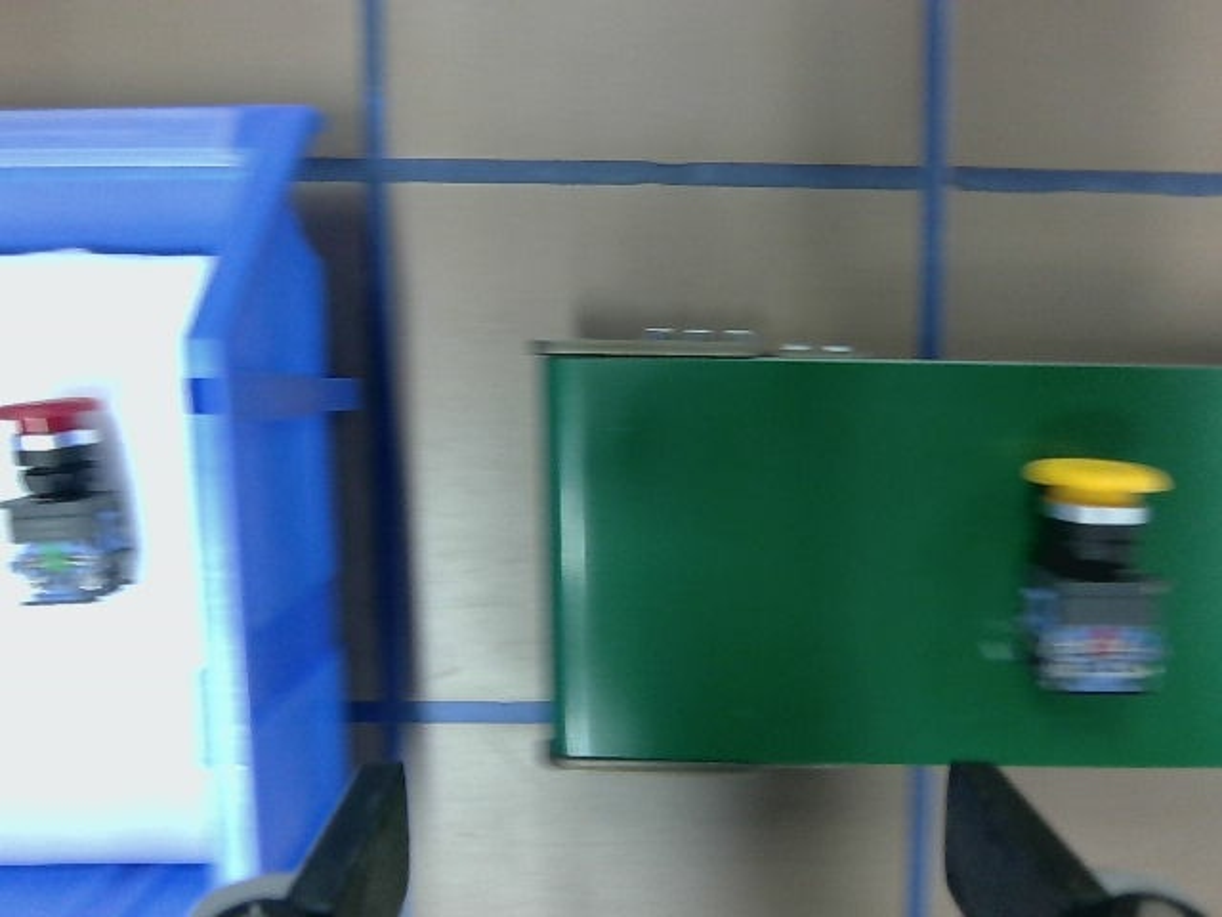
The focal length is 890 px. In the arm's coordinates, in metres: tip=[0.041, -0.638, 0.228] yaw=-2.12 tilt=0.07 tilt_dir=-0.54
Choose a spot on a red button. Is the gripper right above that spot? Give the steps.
Red button: pixel (62, 505)
Going straight down, the gripper lands at: (654, 598)
Gap right in the image ≈ -0.233 m
Gap up in the image ≈ 0.038 m
Image right, in the arm's axes = (cos(yaw), sin(yaw)) = (cos(-2.12), sin(-2.12)) = (-0.522, -0.853)
Image up, in the arm's axes = (-sin(yaw), cos(yaw)) = (0.853, -0.522)
Move = gap right × image right + gap up × image up = -0.233 × (-0.522, -0.853) + 0.038 × (0.853, -0.522) = (0.154, 0.179) m
Goal = tip + move = (0.041, -0.638) + (0.154, 0.179) = (0.195, -0.459) m
Distance to move = √(0.154² + 0.179²) = 0.236 m
Lined up (within 0.02 m)? 0.236 ≥ 0.02, so no
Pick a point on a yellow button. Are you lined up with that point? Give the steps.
Yellow button: pixel (1093, 575)
Going straight down, the gripper lands at: (654, 598)
Gap right in the image ≈ 0.154 m
Gap up in the image ≈ 0.007 m
Image right, in the arm's axes = (cos(yaw), sin(yaw)) = (cos(-2.12), sin(-2.12)) = (-0.522, -0.853)
Image up, in the arm's axes = (-sin(yaw), cos(yaw)) = (0.853, -0.522)
Move = gap right × image right + gap up × image up = 0.154 × (-0.522, -0.853) + 0.007 × (0.853, -0.522) = (-0.074, -0.135) m
Goal = tip + move = (0.041, -0.638) + (-0.074, -0.135) = (-0.033, -0.773) m
Distance to move = √((-0.074)² + (-0.135)²) = 0.154 m
Lined up (within 0.02 m)? 0.154 ≥ 0.02, so no
